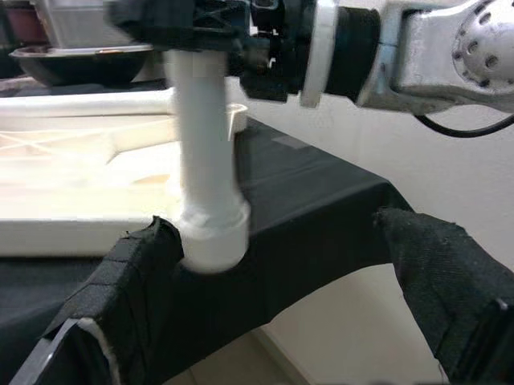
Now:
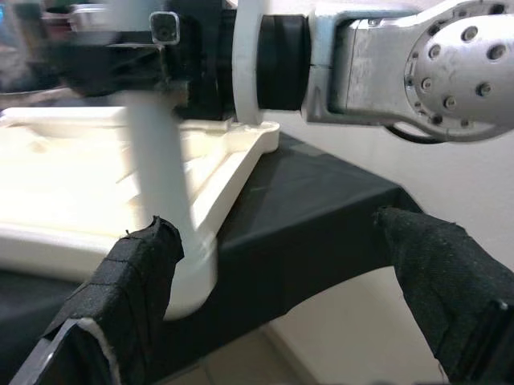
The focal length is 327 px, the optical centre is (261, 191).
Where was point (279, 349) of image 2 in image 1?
[268, 349]
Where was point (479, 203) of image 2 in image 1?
[467, 193]
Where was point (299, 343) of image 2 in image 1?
[288, 343]
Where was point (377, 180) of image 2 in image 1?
[362, 173]
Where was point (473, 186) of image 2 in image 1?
[460, 176]
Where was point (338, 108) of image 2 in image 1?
moved
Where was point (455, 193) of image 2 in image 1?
[442, 184]
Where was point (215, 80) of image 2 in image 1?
moved
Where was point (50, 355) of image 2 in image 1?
on the gripper
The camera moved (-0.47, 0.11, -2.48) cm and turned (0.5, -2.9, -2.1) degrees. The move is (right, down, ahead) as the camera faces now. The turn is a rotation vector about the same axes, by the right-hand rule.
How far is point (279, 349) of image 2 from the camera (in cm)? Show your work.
Match in image 1: (268, 349)
Lens distortion: small
Without the rotation = (268, 349) rotated by (-0.5, 2.9, 2.1) degrees = (279, 353)
Shift in y = 353 - 349 = 4 px, too small to triangulate
Depth by eye ≈ 86.0 cm
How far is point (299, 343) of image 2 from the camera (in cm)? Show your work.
Match in image 1: (288, 343)
Lens distortion: small
Without the rotation = (288, 343) rotated by (-0.5, 2.9, 2.1) degrees = (299, 348)
Shift in y = 348 - 343 = 5 px, too small to triangulate
Depth by eye ≈ 81.9 cm
